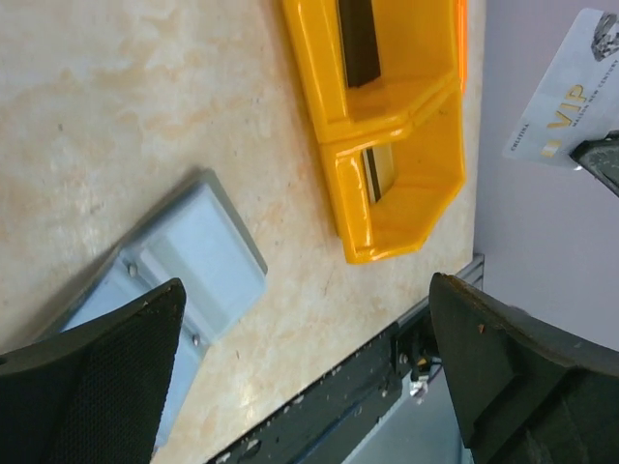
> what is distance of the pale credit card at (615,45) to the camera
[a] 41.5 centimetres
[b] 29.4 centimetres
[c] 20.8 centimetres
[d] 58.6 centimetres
[c]
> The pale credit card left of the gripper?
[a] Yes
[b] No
[b]
